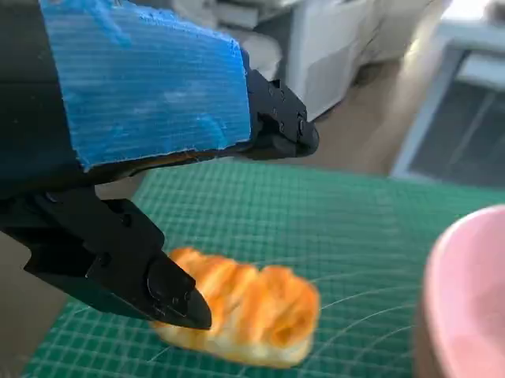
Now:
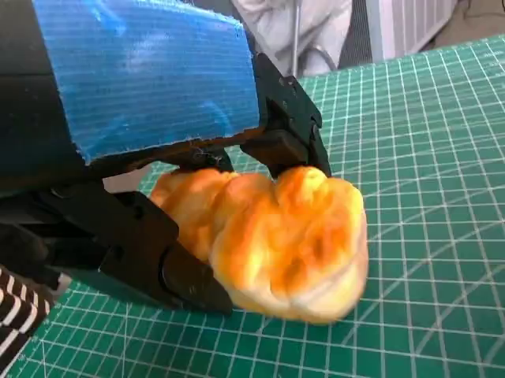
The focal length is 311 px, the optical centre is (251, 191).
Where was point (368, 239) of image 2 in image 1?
hidden
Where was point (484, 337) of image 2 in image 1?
out of view
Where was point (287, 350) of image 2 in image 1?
out of view
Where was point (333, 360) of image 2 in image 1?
out of view
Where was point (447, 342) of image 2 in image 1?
out of view
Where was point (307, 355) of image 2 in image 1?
out of view
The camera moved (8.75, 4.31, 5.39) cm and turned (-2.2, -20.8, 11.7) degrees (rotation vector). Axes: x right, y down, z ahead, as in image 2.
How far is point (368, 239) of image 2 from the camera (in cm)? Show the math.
Same point in image 1: hidden, so can't triangulate
Depth by eye ≈ 16.2 cm
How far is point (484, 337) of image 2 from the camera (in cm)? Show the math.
Same point in image 1: out of view, so can't triangulate
Depth by eye ≈ 11.6 cm
